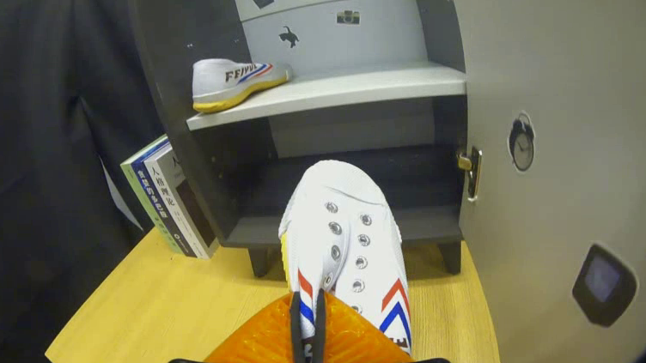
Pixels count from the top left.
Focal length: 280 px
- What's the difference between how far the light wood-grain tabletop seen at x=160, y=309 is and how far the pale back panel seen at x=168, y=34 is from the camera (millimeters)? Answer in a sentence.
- It's 106 mm deeper.
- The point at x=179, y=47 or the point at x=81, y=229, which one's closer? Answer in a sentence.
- The point at x=179, y=47 sits closer.
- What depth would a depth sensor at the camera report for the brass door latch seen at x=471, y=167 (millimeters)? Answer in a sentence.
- That's 247 mm.
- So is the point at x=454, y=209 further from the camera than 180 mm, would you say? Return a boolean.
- true
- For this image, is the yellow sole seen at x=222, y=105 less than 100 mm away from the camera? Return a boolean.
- false
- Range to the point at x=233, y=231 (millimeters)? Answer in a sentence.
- It's about 364 mm away.
